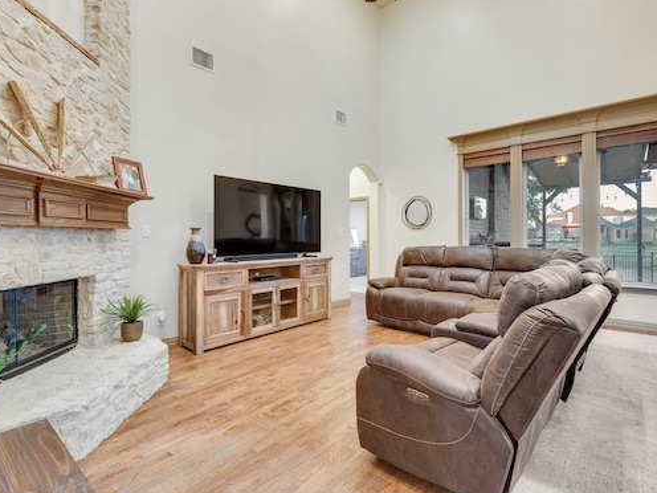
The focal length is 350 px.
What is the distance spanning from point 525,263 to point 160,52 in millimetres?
4667

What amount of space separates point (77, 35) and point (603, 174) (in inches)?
232

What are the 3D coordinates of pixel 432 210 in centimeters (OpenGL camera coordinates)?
(182, 63, -584)

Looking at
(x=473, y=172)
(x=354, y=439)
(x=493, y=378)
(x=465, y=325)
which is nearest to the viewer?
(x=493, y=378)

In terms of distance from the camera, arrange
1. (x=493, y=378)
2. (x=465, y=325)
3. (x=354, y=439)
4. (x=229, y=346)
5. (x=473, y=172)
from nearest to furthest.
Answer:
(x=493, y=378)
(x=354, y=439)
(x=465, y=325)
(x=229, y=346)
(x=473, y=172)

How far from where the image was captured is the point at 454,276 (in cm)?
446

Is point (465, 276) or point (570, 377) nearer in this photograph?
point (570, 377)

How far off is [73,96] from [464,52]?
529cm

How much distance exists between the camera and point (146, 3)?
3.66 metres

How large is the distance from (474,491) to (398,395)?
0.47 metres

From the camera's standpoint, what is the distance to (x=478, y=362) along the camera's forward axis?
1.55 m

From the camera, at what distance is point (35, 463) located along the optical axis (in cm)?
129

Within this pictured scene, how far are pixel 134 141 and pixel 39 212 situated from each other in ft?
4.92

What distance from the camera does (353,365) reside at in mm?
3144

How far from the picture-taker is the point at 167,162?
3812 millimetres

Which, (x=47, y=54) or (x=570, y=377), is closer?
(x=570, y=377)

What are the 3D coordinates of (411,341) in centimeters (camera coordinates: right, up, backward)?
(94, -105, -382)

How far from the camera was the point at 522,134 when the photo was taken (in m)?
4.83

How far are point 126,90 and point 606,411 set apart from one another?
4.68 m

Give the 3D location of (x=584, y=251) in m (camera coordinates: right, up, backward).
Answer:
(3.44, -0.06, -4.34)

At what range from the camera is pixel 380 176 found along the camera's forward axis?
6.56 meters

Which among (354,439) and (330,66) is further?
(330,66)

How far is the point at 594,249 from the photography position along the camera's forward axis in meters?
4.26
